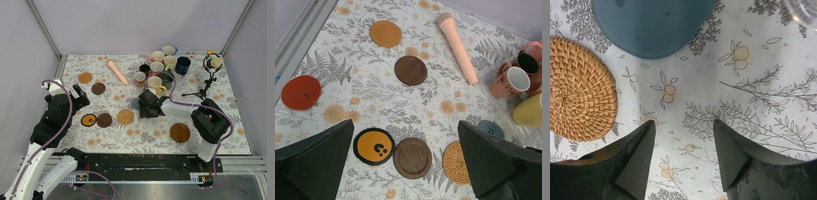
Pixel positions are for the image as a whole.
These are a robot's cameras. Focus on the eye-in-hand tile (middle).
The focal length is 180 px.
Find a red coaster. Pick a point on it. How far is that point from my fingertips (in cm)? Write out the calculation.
Where the fingertips would meet: at (405, 124), depth: about 14.9 cm
Red coaster: at (301, 92), depth: about 39.9 cm
Forward = object depth - fingertip depth = 39.9 - 14.9 = 25.0 cm
Right of the fingertips: about -23.7 cm
Down from the fingertips: about -4.0 cm
Distance = sqrt(forward^2 + right^2 + down^2) = sqrt(25.0^2 + (-23.7)^2 + (-4.0)^2) = 34.7 cm
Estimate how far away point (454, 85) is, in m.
0.51
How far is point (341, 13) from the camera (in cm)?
49.8
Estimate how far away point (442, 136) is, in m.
0.45
